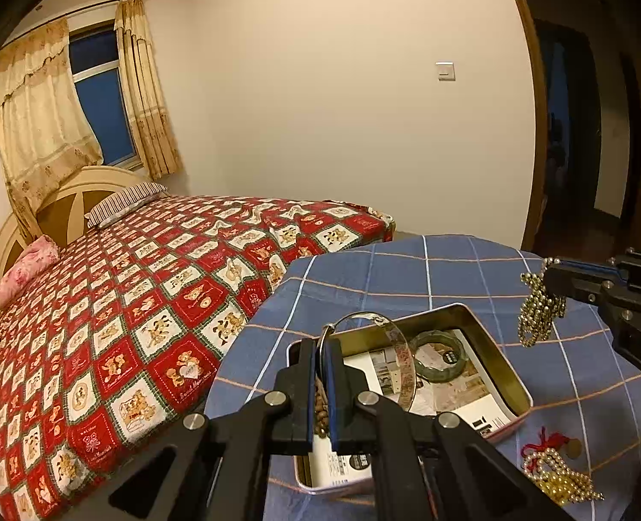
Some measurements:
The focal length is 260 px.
<question>Compute the depth of pixel (434, 128) in camera coordinates.</question>
<answer>approximately 1.14 meters</answer>
<question>Given pixel (212, 131) and pixel (166, 118), return the one farther from the camera.</question>
<answer>pixel (212, 131)</answer>
<question>How far away from the viewer does pixel (420, 194) sit?</question>
<answer>approximately 1.38 meters</answer>
<question>Find the distance between pixel (378, 232) and the camera.</question>
<answer>approximately 0.60 meters</answer>
